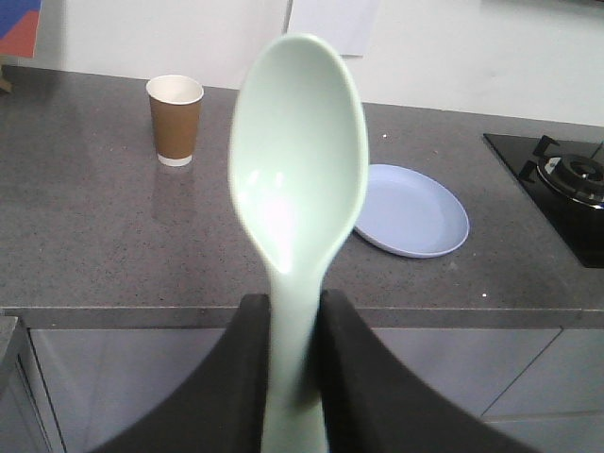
**Tell me if the spot at (92, 118) is beyond 200 centimetres from the camera. True or false?**
false

**If I'm looking through this camera, how far away is the spot at (19, 364)? Tell me briefly.**
The spot at (19, 364) sits 62.3 centimetres from the camera.

**Depth reading at the spot at (232, 41)? Tell me briefly.**
The depth of the spot at (232, 41) is 96.8 centimetres.

**which one closer to camera, the spot at (19, 293) or the spot at (357, 52)? Use a full sentence.**
Between the spot at (357, 52) and the spot at (19, 293), the nearer to the camera turns out to be the spot at (19, 293).

**distance camera the spot at (455, 138)
Use a full sentence.**
The estimated depth of the spot at (455, 138) from the camera is 103.5 centimetres.

**Please tell me the depth of the spot at (67, 192) as seen from the camera. Use a full sentence.**
From the lens, the spot at (67, 192) is about 70.2 centimetres away.

**Calculate the distance from the spot at (92, 118) to the spot at (67, 192). Use a full sentence.**
Measured in 3D, the distance from the spot at (92, 118) to the spot at (67, 192) is 21.2 centimetres.

